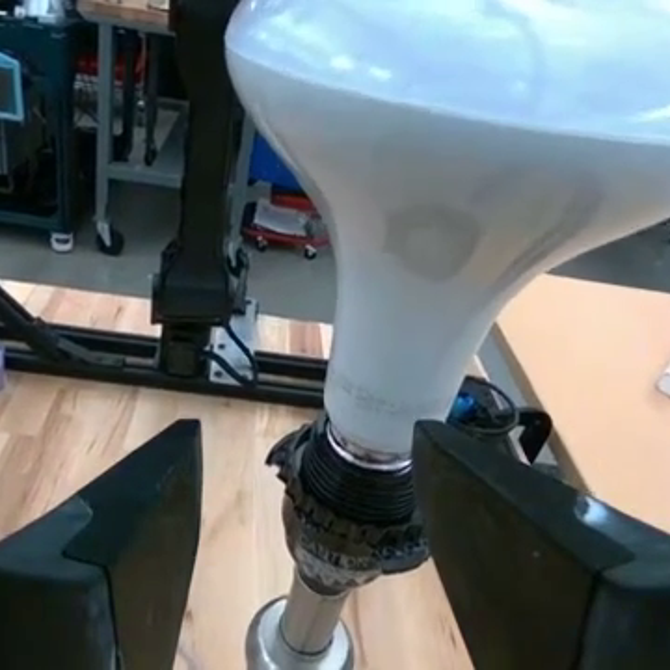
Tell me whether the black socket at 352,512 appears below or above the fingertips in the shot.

Below

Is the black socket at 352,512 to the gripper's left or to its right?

Right

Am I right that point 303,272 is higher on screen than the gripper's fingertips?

Yes

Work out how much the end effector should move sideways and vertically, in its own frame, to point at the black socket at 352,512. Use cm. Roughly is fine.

Right 2 cm; down 6 cm

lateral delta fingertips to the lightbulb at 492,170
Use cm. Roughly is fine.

Right 3 cm

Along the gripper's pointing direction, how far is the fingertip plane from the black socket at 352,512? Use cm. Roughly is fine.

6 cm

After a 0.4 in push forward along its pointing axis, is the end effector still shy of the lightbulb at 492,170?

Yes

